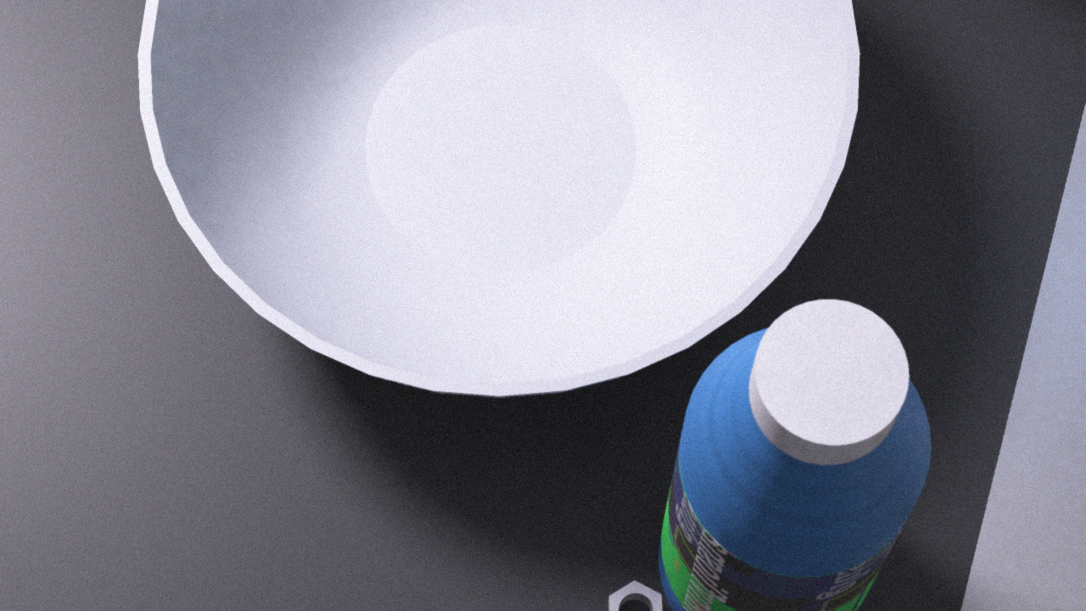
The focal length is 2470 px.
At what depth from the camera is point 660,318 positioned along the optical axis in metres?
0.61

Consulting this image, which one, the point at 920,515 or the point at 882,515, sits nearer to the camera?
the point at 882,515

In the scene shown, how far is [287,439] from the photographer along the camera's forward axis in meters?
0.62

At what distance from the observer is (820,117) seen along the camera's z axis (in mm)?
607

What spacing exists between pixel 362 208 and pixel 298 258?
2.9cm

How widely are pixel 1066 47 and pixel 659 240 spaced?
0.415ft

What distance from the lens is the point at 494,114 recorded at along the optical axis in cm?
65.1

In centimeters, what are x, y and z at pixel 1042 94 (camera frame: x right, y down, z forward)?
(13.3, -5.6, 65.9)

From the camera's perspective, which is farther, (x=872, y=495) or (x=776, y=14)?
(x=776, y=14)

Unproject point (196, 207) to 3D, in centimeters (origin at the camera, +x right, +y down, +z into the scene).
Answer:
(-8.3, -2.3, 59.1)

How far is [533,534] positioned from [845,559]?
120 mm

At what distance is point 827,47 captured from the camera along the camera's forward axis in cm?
60.9

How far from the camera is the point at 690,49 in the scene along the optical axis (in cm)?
64.9

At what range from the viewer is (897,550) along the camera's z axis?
0.61 meters

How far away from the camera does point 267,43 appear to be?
2.097 ft

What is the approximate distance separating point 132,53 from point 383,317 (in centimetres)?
10.9

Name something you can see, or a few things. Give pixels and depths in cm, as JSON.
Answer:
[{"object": "bottle", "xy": [795, 467], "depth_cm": 49.2}]

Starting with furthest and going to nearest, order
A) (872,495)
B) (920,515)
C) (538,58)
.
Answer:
1. (538,58)
2. (920,515)
3. (872,495)
